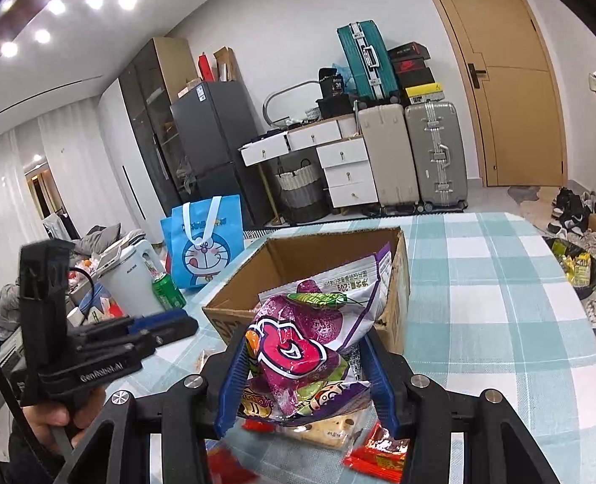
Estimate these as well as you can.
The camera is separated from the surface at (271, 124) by 2.4m.
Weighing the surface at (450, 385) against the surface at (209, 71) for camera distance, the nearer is the surface at (450, 385).
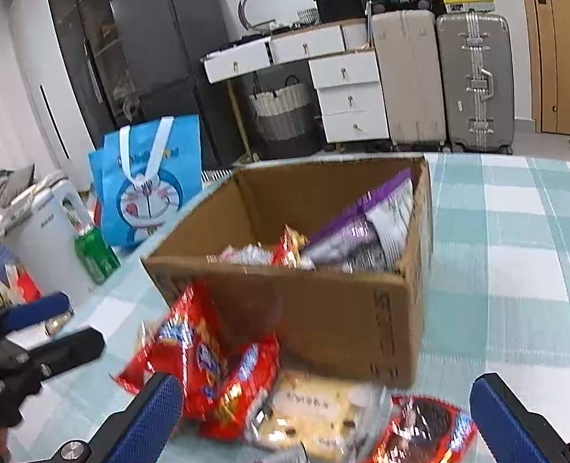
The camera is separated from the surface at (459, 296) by 0.3m.
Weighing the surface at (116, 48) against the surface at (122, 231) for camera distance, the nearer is the surface at (122, 231).
